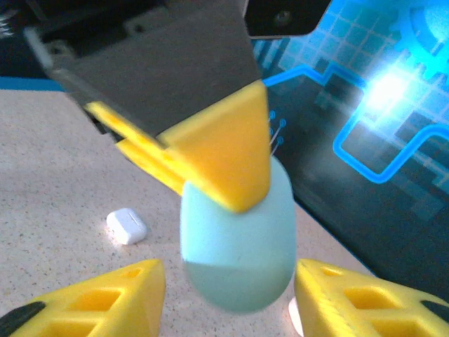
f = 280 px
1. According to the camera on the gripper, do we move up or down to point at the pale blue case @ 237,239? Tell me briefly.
I'd say up.
